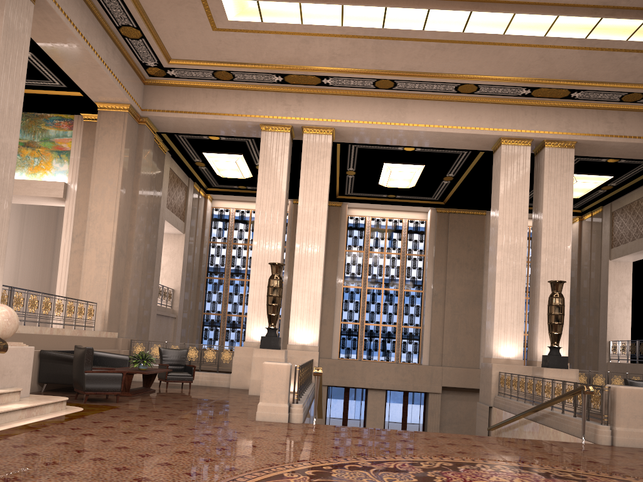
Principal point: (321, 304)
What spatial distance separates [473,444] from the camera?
677 centimetres

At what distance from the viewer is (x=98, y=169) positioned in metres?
12.7

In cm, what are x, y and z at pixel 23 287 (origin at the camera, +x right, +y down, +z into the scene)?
(-1021, -59, 1895)

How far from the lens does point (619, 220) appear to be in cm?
1734

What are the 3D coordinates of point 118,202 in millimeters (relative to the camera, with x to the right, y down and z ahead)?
(-4620, -2330, 12622)

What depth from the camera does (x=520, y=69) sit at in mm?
11912

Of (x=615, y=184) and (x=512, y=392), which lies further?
(x=615, y=184)

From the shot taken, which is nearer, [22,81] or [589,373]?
[22,81]

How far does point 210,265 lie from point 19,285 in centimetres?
640

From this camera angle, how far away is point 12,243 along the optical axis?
59.6 feet

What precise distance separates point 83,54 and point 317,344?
25.1 ft

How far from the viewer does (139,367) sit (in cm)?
997

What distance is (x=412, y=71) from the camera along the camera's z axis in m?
12.3

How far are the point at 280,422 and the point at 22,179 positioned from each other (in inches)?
392

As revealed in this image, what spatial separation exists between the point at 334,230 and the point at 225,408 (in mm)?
12174

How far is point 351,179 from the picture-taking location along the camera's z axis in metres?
17.8

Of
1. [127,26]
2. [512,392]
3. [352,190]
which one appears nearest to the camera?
[127,26]

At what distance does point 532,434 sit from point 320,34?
8.70 metres

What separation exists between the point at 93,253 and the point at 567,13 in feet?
35.2

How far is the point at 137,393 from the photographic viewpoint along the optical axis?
977 centimetres

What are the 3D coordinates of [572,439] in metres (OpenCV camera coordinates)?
(3.74, 2.00, 8.23)

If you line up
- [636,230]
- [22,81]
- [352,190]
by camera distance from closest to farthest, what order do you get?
1. [22,81]
2. [636,230]
3. [352,190]
